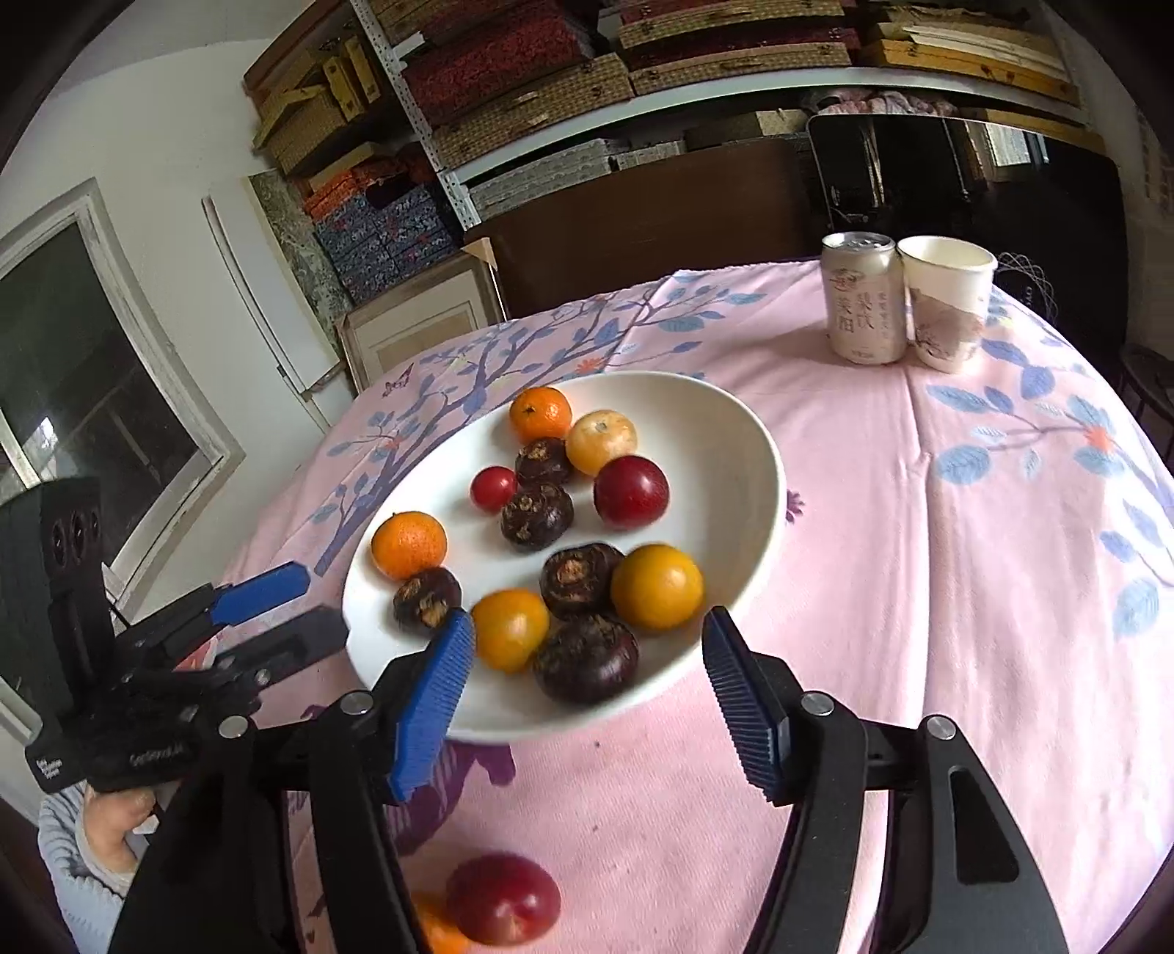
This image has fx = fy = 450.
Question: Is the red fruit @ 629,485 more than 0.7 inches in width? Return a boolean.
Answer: True

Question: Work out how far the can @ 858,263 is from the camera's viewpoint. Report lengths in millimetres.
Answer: 230 millimetres.

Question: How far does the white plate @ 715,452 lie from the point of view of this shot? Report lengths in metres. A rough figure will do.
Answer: 0.25 metres.

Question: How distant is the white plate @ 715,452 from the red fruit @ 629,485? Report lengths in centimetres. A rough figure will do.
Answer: 6 centimetres.

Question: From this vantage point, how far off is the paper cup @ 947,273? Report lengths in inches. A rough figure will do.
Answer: 7 inches.

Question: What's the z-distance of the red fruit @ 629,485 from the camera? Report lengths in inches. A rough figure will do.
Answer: 9 inches.

